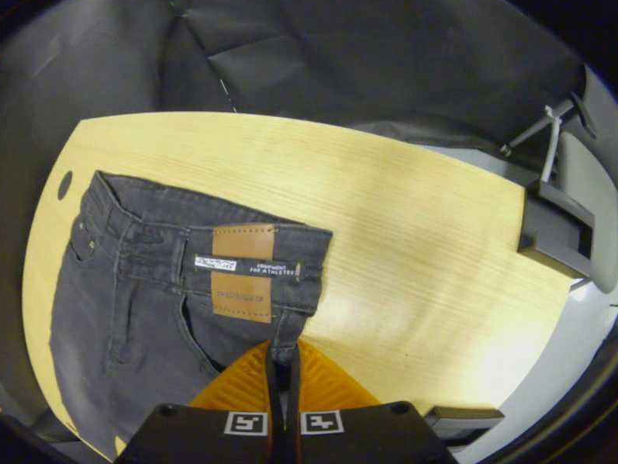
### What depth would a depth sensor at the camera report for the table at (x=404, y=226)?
15 centimeters.

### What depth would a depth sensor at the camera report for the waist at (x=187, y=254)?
16 centimeters.

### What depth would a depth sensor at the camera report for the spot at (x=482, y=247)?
14 centimeters.

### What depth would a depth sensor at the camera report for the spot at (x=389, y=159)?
17 centimeters.

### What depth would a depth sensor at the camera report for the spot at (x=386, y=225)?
16 centimeters.

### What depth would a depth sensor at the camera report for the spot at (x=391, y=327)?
14 centimeters.

